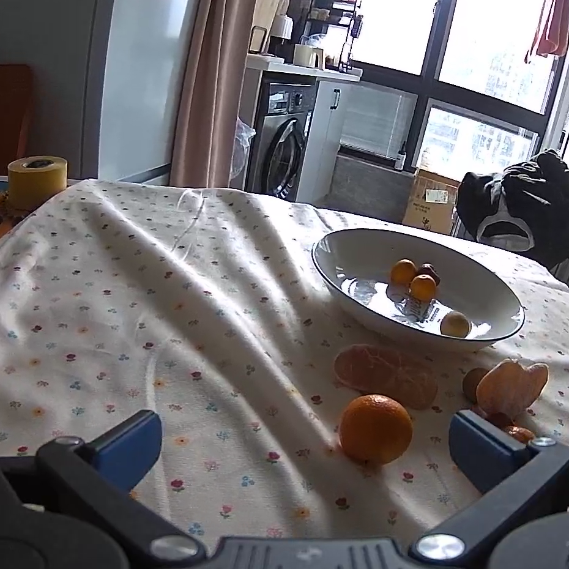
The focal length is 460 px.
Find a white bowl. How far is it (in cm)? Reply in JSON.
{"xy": [355, 260], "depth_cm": 45.8}
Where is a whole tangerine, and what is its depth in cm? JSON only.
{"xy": [375, 423], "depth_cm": 23.9}
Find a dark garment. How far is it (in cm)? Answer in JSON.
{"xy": [538, 191], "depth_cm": 121.0}
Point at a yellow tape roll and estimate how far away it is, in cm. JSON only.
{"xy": [38, 178], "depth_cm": 46.2}
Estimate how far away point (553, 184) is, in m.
1.202
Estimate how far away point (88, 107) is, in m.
0.894
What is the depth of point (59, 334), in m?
0.294
